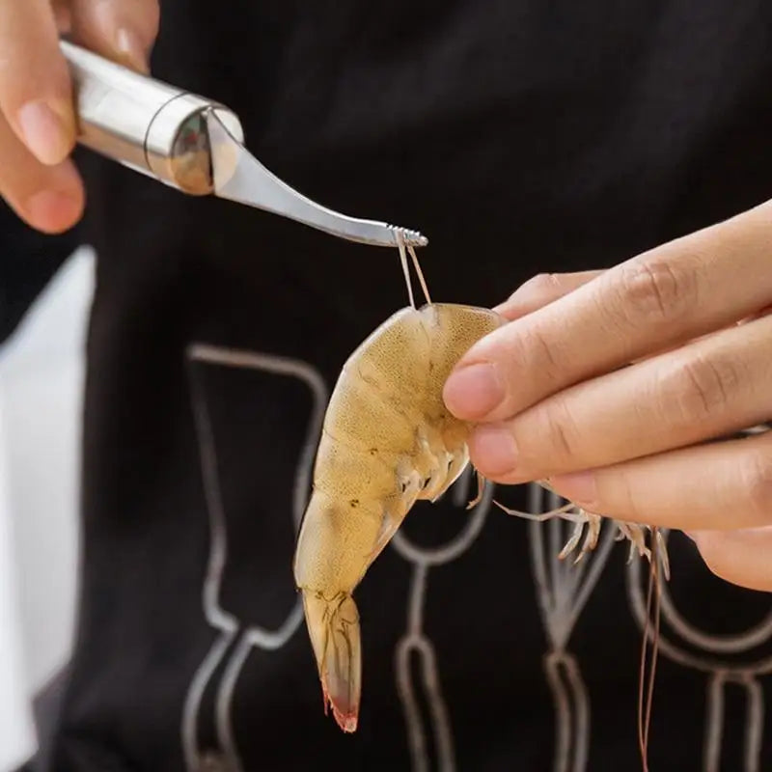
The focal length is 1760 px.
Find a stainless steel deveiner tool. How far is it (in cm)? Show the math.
Position in the image: (193, 148)
Edge pixels: (60, 43), (425, 243)
Size in the image = √((425 − 60)² + (243 − 43)²) = 416 px
Actual size ≈ 7.3 cm
Distance = focal length × actual size / size in the image = 1760 × 7.3 / 416 = 30.9 cm
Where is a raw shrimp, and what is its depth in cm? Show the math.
Position in the image: (387, 473)
Edge pixels: (325, 708), (441, 303)
Size in the image = √((441 − 325)² + (708 − 303)²) = 421 px
Actual size ≈ 7.4 cm
Distance = focal length × actual size / size in the image = 1760 × 7.4 / 421 = 30.9 cm
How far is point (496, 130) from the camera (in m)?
0.42
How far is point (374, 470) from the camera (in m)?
0.31
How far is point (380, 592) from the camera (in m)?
0.43
